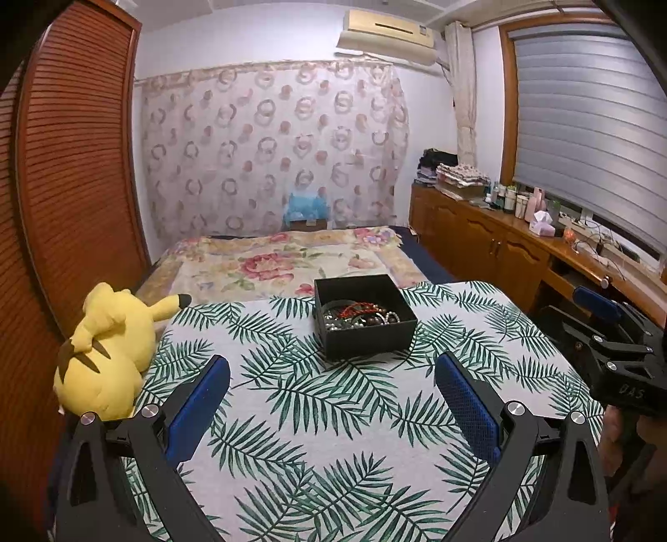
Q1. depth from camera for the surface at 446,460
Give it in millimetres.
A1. Around 212 mm.

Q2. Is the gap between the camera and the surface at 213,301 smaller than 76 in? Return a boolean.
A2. true

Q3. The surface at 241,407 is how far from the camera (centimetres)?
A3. Depth: 27.2 cm.

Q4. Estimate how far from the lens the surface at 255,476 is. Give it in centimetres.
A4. About 20.0 cm from the camera.

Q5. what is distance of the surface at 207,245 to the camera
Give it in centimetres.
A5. It's about 133.5 cm away.

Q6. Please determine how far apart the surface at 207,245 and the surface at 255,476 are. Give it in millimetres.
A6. 1369 mm

